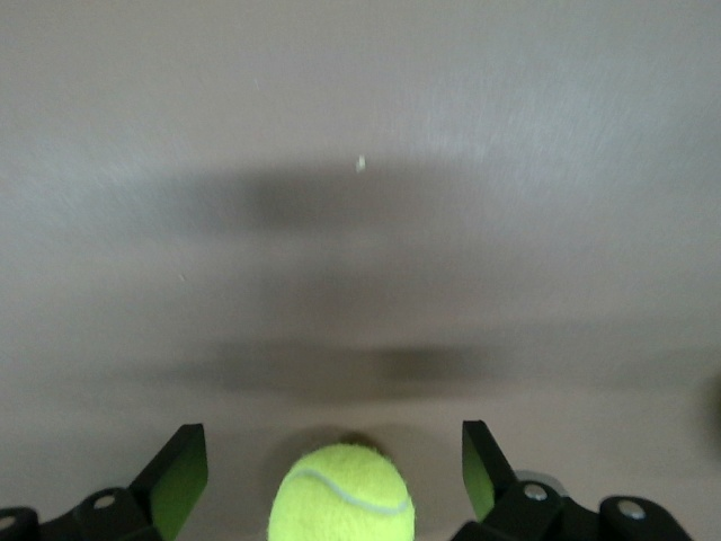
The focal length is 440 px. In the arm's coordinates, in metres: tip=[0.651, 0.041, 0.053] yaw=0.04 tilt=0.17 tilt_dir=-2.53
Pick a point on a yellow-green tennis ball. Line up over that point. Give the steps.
Yellow-green tennis ball: pixel (344, 493)
Spot straight below the gripper: (356, 367)
Gap right in the image ≈ -0.001 m
Gap up in the image ≈ -0.038 m
Image right, in the arm's axes = (cos(yaw), sin(yaw)) = (cos(0.04), sin(0.04)) = (0.999, 0.040)
Image up, in the arm's axes = (-sin(yaw), cos(yaw)) = (-0.040, 0.999)
Move = gap right * image right + gap up * image up = -0.001 * (0.999, 0.040) + (-0.038) * (-0.040, 0.999) = (0.001, -0.038) m
Target = tip + move = (0.651, 0.041) + (0.001, -0.038) = (0.652, 0.003) m
Distance to move = sqrt(0.001^2 + (-0.038)^2) = 0.038 m
Lined up to begin with (within 0.02 m)? 0.038 >= 0.02, so no
